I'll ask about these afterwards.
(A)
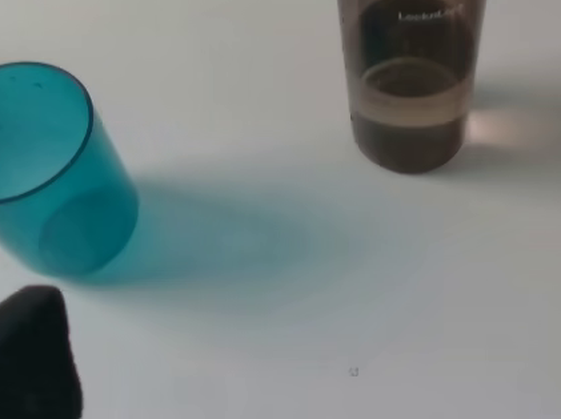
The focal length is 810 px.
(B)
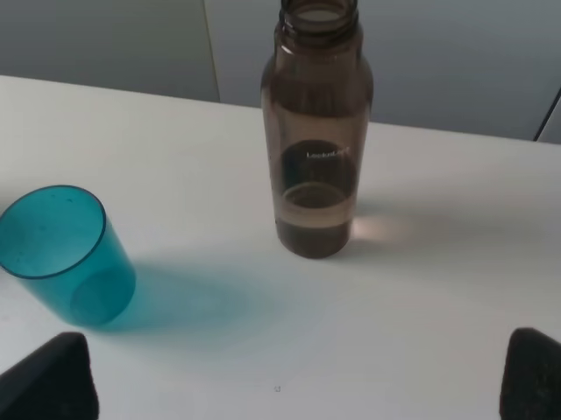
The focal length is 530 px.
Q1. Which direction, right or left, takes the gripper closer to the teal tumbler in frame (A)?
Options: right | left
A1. left

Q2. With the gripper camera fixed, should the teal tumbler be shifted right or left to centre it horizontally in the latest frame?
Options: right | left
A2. right

